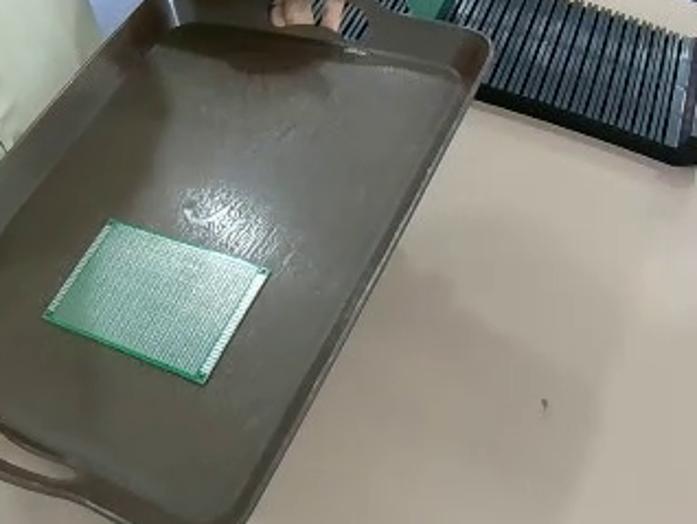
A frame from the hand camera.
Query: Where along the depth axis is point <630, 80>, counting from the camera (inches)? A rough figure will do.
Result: It's 30 inches away.
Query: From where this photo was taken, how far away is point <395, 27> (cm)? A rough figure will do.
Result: The depth is 55 centimeters.
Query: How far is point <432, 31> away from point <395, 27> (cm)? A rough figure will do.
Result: Best guess: 3 centimeters.
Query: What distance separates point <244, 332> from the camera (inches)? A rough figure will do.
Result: About 18 inches.
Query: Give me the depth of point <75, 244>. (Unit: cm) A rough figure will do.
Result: Looks like 52 centimeters.
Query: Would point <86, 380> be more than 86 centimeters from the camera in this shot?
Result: No
